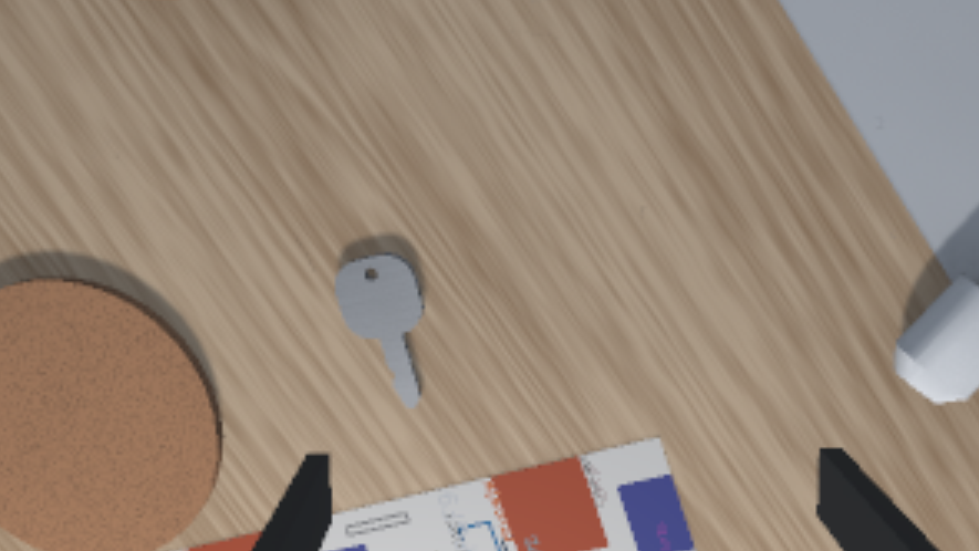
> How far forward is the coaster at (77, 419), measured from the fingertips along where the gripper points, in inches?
The fingertips would come level with the coaster at (77, 419) after a forward move of 4.8 inches.
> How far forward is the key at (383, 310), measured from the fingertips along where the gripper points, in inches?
The fingertips would come level with the key at (383, 310) after a forward move of 4.1 inches.
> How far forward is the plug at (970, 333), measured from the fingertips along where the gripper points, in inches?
The fingertips would come level with the plug at (970, 333) after a forward move of 2.9 inches.
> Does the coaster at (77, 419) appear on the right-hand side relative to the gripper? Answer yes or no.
no
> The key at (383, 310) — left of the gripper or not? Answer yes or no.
yes
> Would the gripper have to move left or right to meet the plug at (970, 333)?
For alignment with the plug at (970, 333), the direction of travel is right.
